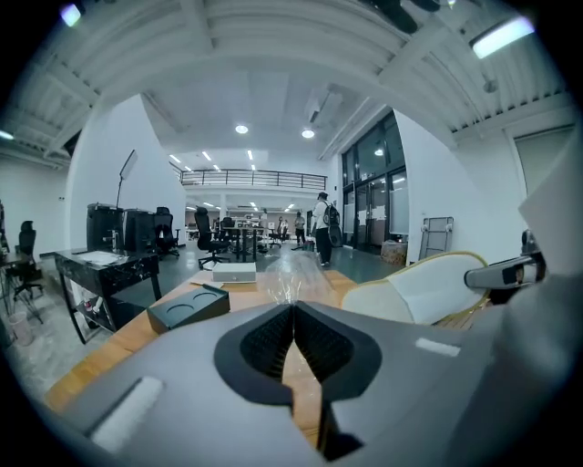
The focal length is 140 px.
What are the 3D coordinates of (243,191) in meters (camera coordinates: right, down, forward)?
(-2.251, -2.014, 6.274)

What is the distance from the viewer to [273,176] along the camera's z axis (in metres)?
6.705

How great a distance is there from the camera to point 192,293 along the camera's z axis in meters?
0.418

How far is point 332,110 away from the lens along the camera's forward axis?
4.042 meters

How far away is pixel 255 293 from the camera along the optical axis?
622 millimetres

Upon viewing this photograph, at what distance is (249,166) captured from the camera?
22.434 feet

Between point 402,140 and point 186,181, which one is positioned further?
point 186,181

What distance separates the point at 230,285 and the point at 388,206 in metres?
4.582

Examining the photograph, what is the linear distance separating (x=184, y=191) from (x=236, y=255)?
361.1 cm

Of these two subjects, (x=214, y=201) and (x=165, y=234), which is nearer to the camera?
(x=165, y=234)

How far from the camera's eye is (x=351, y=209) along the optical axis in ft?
18.592

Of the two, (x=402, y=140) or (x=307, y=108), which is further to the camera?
(x=307, y=108)

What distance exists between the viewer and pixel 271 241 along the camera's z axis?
5.893m

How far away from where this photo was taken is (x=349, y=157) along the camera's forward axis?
18.644 feet

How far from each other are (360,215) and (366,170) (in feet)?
5.898

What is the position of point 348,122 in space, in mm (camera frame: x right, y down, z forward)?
(2123, -4088, 4029)

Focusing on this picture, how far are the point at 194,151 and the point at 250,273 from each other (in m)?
8.172

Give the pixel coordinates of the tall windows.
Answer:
(373, 192)

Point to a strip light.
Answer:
(502, 34)
